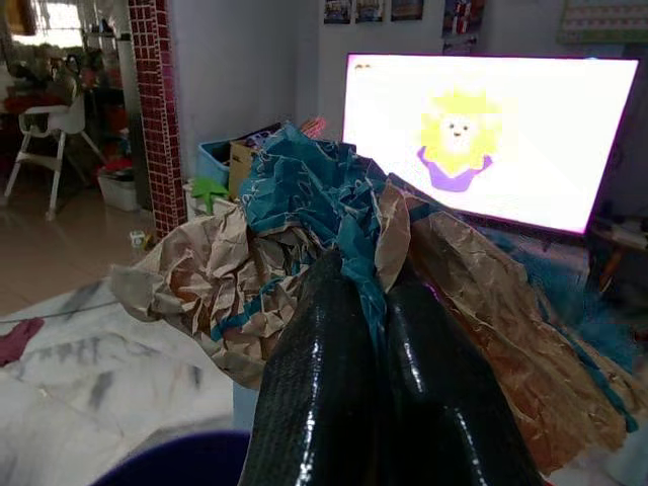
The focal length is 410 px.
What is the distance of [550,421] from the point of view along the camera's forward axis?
88mm

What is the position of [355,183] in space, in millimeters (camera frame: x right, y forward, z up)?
(9, 108, 13)

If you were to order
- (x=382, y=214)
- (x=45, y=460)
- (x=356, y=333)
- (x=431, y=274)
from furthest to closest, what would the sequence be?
1. (x=45, y=460)
2. (x=431, y=274)
3. (x=382, y=214)
4. (x=356, y=333)

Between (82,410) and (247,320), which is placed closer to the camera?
(247,320)

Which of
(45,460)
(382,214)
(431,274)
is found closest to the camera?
(382,214)

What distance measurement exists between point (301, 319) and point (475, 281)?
54 millimetres

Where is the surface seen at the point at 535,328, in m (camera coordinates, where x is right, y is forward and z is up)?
(0.050, 0.096, -0.022)

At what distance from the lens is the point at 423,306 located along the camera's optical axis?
0.07 meters

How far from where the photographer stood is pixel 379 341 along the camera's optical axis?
0.07 m

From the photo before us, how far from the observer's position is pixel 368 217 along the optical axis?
0.09 meters

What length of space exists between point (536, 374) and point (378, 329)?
0.158 feet

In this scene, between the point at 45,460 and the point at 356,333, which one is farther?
the point at 45,460

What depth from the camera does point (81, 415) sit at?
112.2cm

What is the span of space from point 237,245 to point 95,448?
3.895ft

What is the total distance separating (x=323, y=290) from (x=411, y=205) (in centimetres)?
4.6

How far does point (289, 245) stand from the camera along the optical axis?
120 mm

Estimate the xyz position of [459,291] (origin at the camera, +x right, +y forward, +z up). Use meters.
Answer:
(0.035, 0.104, -0.014)

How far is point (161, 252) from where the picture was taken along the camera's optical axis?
131 mm

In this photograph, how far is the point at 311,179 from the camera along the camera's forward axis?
0.12m

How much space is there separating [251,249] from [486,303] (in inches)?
2.62

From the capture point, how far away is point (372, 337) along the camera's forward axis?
2.61 inches

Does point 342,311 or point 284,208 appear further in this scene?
point 284,208

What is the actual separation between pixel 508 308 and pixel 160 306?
0.10 meters
